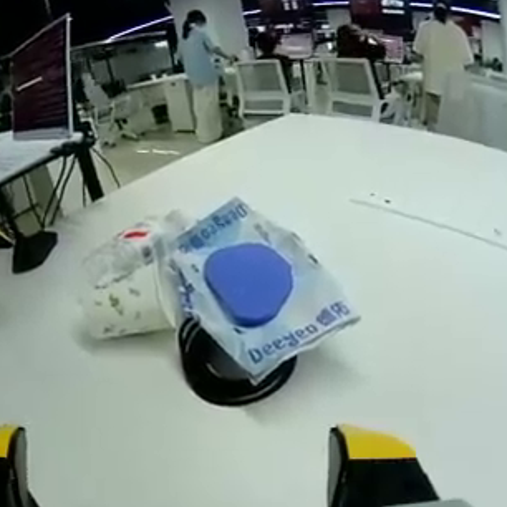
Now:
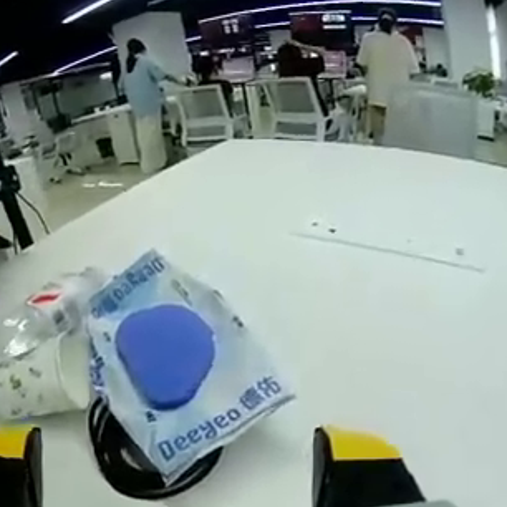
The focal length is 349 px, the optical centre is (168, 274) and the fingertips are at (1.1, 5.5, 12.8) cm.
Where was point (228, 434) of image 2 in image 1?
[307, 343]
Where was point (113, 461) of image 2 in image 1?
[199, 373]
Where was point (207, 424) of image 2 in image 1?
[290, 336]
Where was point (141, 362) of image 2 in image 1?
[228, 288]
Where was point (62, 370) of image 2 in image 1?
[160, 291]
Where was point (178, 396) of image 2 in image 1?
[262, 315]
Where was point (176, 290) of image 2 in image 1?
[258, 232]
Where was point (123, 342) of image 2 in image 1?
[210, 272]
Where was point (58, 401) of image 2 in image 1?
[153, 320]
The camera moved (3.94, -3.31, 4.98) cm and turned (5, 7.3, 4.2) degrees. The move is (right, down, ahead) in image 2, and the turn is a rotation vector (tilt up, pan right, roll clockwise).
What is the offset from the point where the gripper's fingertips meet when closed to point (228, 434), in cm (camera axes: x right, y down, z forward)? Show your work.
In image 1: (307, 343)
Lens distortion: too large to triangulate
Depth by eye ~ 19.8 cm
Right of the camera ~ 3.7 cm
Down from the camera ~ 9.9 cm
From the fingertips = (right, down, depth) - fingertips = (3.7, 9.9, 19.8) - (1.1, 5.5, 12.8) = (2.6, 4.4, 7.0) cm
Between the fingers? no
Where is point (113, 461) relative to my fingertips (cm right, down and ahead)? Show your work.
In image 1: (199, 373)
Lens distortion: too large to triangulate
Depth by eye ~ 23.5 cm
Right of the camera ~ -4.2 cm
Down from the camera ~ 14.2 cm
From the fingertips = (right, down, depth) - fingertips = (-4.2, 14.2, 23.5) - (1.1, 5.5, 12.8) = (-5.3, 8.7, 10.7) cm
Between the fingers? no
